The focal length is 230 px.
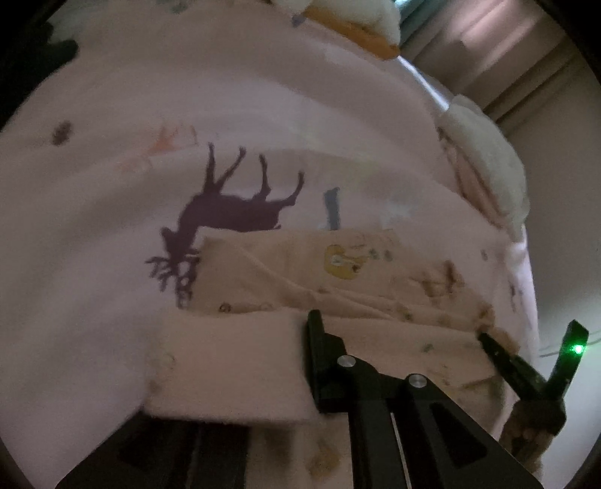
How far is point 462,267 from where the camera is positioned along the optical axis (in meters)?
0.23

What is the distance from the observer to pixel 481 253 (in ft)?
0.93

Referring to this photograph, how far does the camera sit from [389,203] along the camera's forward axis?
0.20 meters

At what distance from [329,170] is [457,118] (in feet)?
1.02

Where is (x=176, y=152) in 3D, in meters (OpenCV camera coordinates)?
(-0.078, -0.066, 0.121)

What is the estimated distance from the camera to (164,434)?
0.05m

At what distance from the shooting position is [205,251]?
113 millimetres

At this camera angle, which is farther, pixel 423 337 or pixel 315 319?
pixel 423 337

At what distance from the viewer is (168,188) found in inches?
4.42

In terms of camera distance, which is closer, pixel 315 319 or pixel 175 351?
pixel 175 351

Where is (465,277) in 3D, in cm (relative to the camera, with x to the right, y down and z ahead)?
(20.2, 2.5, 22.8)

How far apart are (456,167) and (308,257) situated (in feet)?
1.15

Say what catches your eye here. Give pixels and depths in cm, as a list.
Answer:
- pink bed sheet [112, 225]: 9.1 cm
- garment [225, 361]: 7.6 cm

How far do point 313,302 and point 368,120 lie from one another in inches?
9.68

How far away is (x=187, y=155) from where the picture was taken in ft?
0.40

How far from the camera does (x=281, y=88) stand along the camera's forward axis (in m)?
0.21

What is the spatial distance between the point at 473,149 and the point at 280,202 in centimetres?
36.7
